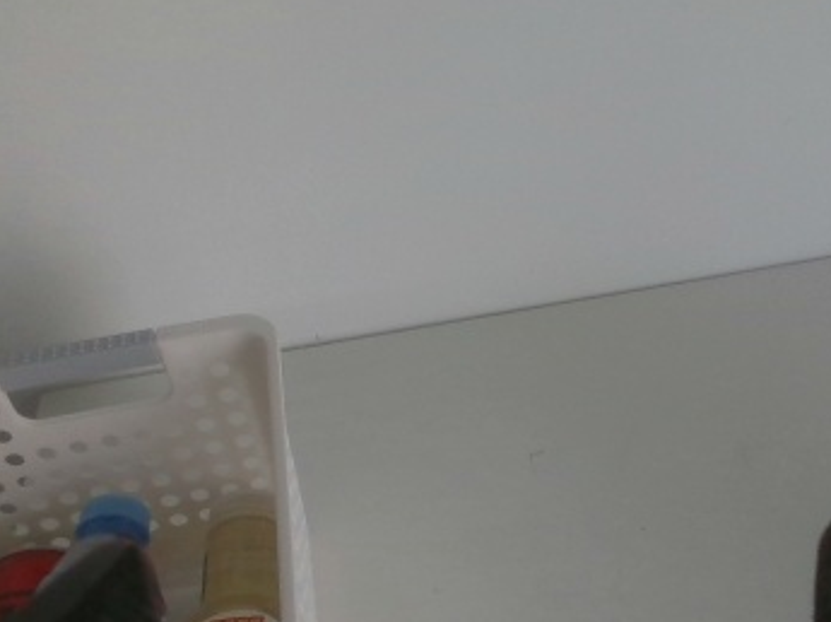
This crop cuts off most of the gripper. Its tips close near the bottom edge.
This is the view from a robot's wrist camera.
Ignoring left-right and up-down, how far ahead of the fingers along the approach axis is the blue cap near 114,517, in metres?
0.350 metres

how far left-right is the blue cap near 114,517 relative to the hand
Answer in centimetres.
16.8 centimetres left

